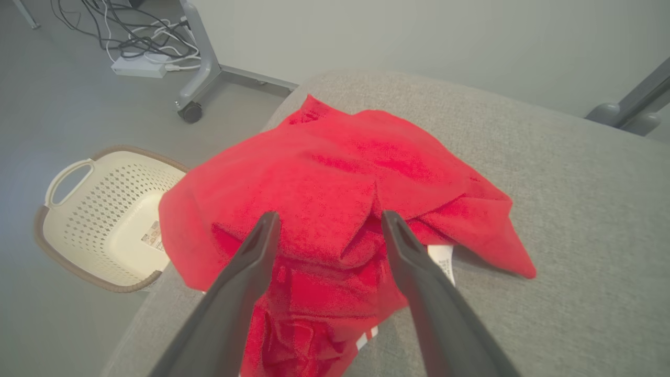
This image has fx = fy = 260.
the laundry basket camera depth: 508 millimeters
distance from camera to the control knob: no control knob visible
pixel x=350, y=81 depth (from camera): 291 millimeters
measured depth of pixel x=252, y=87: 836 millimeters
